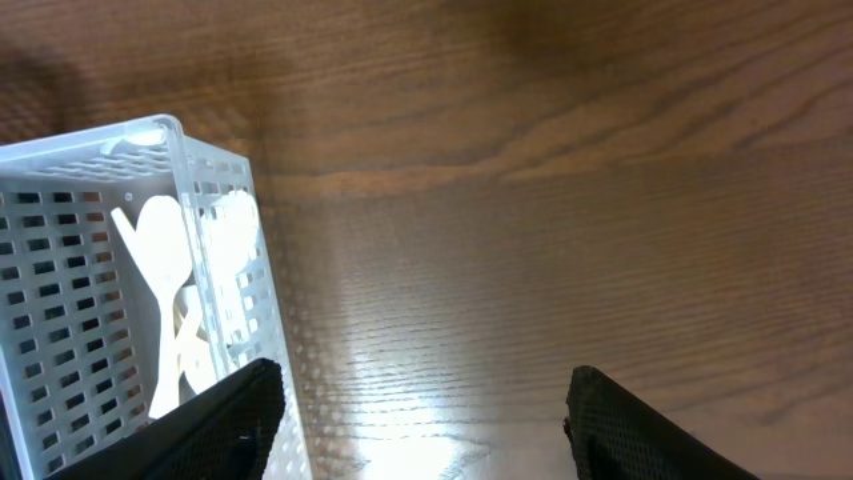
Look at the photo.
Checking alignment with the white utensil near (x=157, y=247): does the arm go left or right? Left
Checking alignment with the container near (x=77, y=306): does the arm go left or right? Left
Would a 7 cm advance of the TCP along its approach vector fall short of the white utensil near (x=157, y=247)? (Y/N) Y
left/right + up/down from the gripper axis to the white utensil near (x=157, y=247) Left 6.8 in; down 1.9 in
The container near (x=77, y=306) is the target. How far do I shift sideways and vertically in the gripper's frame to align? Left 8.5 in; down 3.1 in
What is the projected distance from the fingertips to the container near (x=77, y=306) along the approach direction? Approximately 6.0 in
